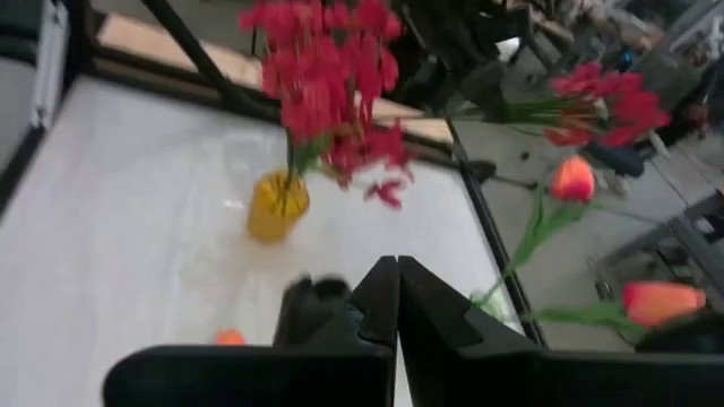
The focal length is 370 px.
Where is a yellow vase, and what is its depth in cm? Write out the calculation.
Pixel: (279, 207)
Endpoints: (254, 196), (299, 219)
Size in the image = √((299 − 254)² + (219 − 196)²) = 51 px
Physical size ≈ 6.3 cm
Distance from the camera = focal length × physical size / size in the image = 370 × 6.3 / 51 = 45.7 cm
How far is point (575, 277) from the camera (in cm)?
235.8
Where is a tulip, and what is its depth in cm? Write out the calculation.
Pixel: (657, 300)
Endpoints: (664, 282), (664, 321)
Size in the image = 321 − 282 = 39 px
Physical size ≈ 2.9 cm
Distance from the camera = focal length × physical size / size in the image = 370 × 2.9 / 39 = 27.5 cm
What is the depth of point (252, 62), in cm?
72.4
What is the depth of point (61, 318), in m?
0.349
